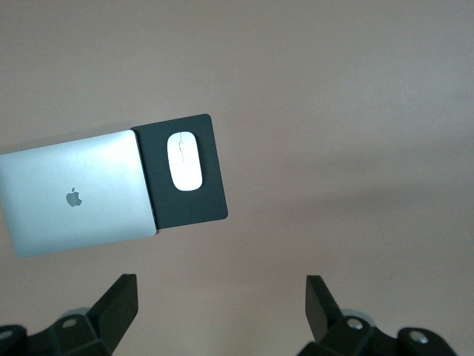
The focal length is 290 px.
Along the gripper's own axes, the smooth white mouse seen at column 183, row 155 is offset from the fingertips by 9.8 centimetres left, 7.7 centimetres up and 39.6 centimetres forward.
